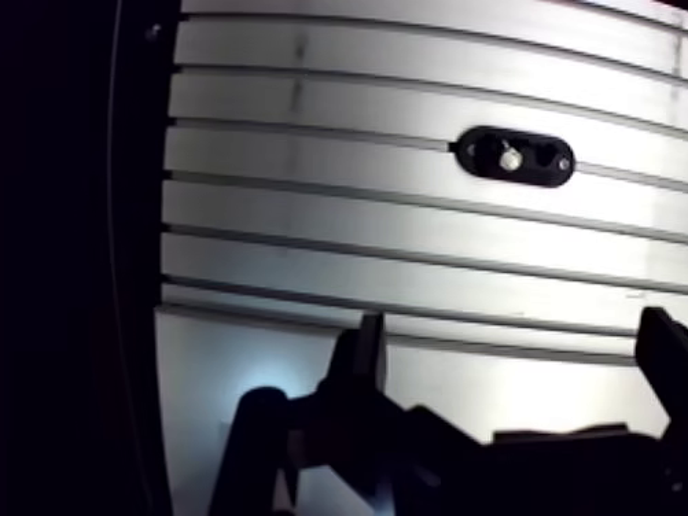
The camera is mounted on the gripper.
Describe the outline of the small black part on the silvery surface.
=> elongated oval with rounded ends
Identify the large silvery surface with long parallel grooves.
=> a slotted metal table
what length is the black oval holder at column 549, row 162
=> 4.3 inches
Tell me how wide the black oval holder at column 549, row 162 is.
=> 1.8 inches
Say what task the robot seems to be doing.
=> possibly approaching a part on the table
